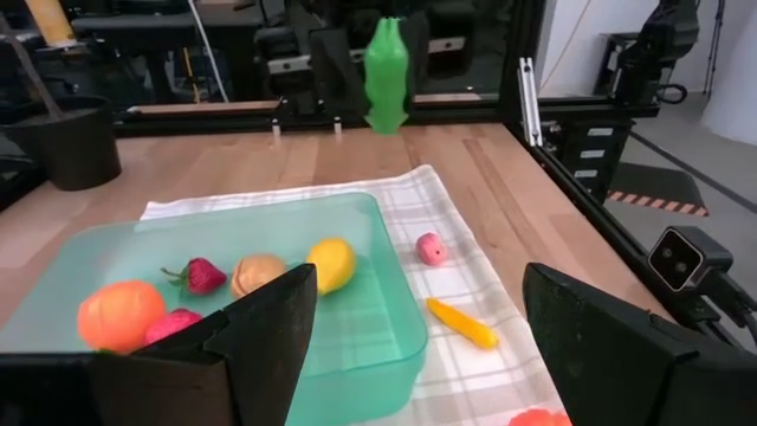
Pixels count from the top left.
Reading this photo right to left, which comes first, the lemon or the red toy strawberry located at (201, 278)? Answer in JSON.
=> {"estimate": "the lemon"}
If this photo were placed immediately to the left of another photo, would the red toy strawberry located at (201, 278) be closer to the join than to this photo's outer edge? Answer in JSON.
=> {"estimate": "no"}
Would it be wrong to deny that the orange round toy fruit located at (124, 307) is to the right of the lemon, from the camera's perspective? Answer in JSON.
=> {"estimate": "no"}
To tow the orange round toy fruit located at (124, 307) toward the nearer side edge of the picture, do you pull it right? Answer in JSON.
=> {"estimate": "no"}
